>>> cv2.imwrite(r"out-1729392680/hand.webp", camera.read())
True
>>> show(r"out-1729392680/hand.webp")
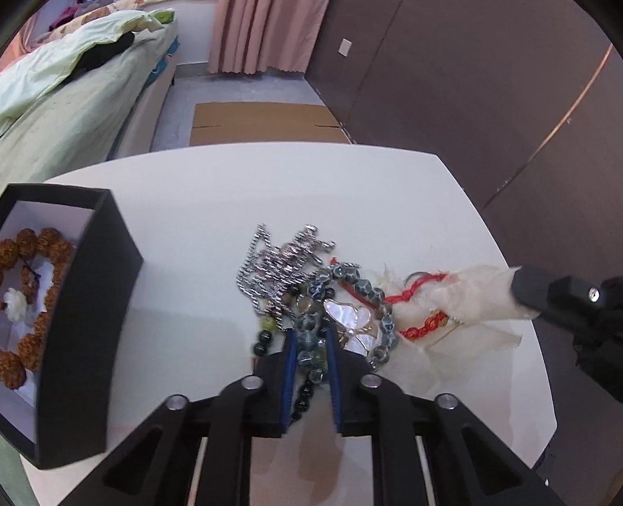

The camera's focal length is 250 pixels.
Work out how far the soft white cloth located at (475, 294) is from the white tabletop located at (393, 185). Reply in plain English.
Somewhere around 150 millimetres.
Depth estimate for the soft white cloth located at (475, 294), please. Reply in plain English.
Roughly 95 millimetres from the viewpoint.
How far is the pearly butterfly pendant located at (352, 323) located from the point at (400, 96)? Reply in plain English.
Somewhere around 902 millimetres.
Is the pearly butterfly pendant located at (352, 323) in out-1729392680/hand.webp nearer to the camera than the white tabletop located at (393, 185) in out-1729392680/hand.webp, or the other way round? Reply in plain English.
Pretty sure it's the pearly butterfly pendant.
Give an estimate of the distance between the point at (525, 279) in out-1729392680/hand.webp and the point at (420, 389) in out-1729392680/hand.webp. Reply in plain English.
I get 93 millimetres.
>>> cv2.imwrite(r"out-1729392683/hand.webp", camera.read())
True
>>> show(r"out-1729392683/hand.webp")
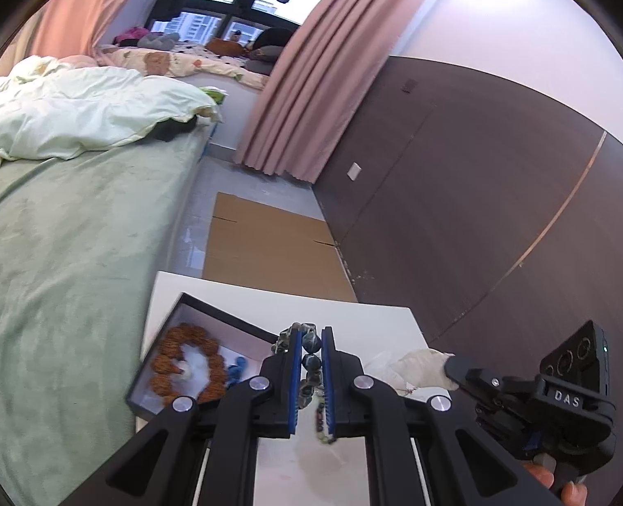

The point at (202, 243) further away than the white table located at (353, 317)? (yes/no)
Yes
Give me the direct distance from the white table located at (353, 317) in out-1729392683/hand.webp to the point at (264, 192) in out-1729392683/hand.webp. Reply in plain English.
Around 1306 millimetres.
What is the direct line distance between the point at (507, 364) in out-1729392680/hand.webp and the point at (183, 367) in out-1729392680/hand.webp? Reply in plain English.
My estimate is 242 millimetres.
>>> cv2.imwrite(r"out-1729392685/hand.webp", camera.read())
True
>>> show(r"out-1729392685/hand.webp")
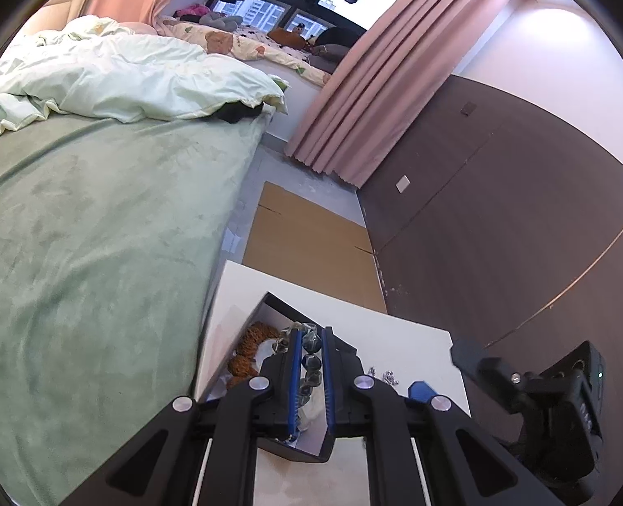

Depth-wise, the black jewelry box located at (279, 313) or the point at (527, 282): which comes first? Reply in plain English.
Pretty sure it's the black jewelry box located at (279, 313).
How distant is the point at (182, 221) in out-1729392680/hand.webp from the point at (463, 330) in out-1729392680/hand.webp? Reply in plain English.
Somewhere around 213 millimetres.
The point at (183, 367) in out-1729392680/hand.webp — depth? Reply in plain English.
About 105 millimetres from the camera.
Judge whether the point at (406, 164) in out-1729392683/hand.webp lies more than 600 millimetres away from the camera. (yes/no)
Yes
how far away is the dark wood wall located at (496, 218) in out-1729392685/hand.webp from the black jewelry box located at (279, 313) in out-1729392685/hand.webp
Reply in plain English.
Straight line: 925 millimetres.
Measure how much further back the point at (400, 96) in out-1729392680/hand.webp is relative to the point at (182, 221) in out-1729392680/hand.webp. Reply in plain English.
Estimated 590 millimetres.
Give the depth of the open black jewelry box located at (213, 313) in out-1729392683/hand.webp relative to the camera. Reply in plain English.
It's about 222 millimetres away.
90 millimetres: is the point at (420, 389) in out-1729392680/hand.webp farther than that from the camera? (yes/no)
Yes
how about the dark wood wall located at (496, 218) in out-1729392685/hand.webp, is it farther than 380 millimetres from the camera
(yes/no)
Yes
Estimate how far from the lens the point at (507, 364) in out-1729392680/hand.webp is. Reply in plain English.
That's 152 millimetres.
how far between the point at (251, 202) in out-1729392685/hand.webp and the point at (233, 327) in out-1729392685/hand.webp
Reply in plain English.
Around 994 millimetres.
